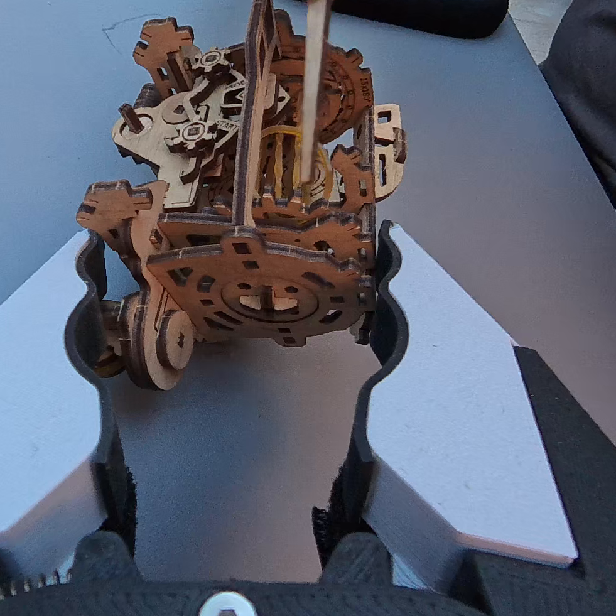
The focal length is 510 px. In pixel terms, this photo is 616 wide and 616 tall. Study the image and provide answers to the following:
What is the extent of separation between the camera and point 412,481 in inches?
2.81

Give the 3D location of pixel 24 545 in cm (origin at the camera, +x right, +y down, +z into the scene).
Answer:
(-3.6, 3.0, 6.2)

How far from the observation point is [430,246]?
23.0 centimetres

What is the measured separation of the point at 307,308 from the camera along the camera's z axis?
0.123 metres

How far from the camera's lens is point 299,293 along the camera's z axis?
11.8cm

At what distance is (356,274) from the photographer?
0.367 feet

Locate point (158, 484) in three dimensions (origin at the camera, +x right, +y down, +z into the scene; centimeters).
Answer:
(-4.4, 5.0, 14.5)

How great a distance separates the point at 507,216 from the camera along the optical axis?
0.259m

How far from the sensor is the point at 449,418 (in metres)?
0.081

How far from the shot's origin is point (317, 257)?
10.9 centimetres

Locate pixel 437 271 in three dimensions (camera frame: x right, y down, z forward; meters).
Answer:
(0.027, -0.008, 0.114)

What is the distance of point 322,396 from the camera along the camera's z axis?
0.585 feet
